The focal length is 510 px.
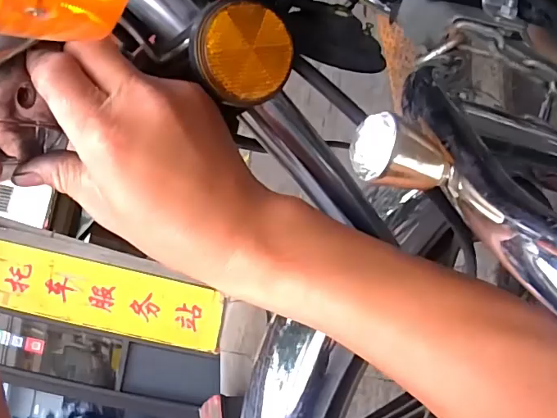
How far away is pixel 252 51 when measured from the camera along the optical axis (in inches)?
9.78

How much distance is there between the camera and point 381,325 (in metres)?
0.22

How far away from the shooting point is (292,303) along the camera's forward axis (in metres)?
0.23

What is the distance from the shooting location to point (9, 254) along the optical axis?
2.47 meters

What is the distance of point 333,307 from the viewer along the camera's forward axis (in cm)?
22.2

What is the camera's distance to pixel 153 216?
0.22 metres

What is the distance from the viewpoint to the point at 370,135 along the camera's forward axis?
6.77 inches

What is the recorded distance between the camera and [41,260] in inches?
101.31

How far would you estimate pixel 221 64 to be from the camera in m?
0.24
